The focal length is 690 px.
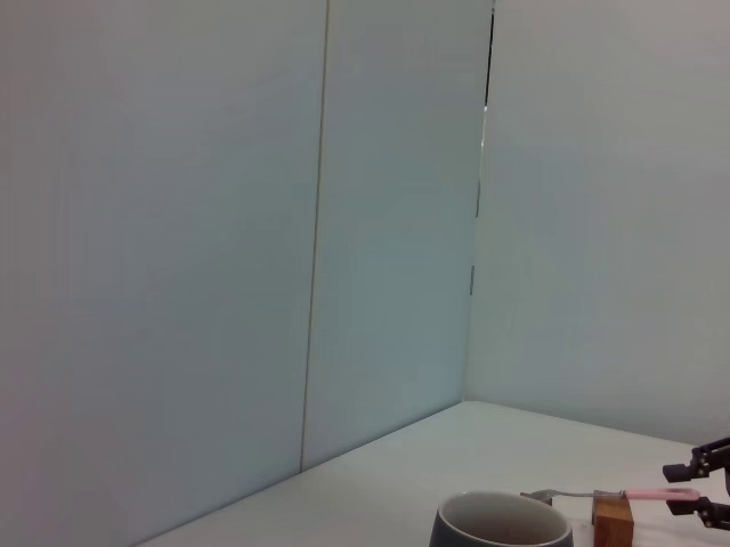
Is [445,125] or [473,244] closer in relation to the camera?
[445,125]

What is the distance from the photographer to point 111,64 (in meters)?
0.48

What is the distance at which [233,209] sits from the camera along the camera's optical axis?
23.56 inches

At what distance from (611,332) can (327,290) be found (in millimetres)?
452

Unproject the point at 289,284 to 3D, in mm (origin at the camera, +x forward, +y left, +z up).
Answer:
(675, 66, -8)

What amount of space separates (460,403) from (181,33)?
685 mm

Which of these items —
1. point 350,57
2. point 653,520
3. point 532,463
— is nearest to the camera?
point 653,520

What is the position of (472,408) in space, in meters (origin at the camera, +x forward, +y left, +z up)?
(1.012, -0.168, -0.193)

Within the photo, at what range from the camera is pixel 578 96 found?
0.97 metres

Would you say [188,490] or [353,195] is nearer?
[188,490]

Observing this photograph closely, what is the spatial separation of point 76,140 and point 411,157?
0.47 m

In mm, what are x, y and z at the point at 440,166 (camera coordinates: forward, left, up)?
(924, -111, 146)

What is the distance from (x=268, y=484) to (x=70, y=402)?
252mm

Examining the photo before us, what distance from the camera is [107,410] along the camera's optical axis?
1.673ft

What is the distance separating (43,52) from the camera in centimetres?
44.2

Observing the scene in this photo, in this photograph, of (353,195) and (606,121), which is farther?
(606,121)

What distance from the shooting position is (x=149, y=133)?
1.697 ft

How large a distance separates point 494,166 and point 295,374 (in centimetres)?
49.6

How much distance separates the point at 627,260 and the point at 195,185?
63.5cm

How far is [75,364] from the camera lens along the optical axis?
0.48 metres

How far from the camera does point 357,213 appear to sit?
2.509 feet

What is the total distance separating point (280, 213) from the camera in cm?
65.3

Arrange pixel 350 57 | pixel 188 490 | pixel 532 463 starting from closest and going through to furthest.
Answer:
pixel 188 490
pixel 350 57
pixel 532 463
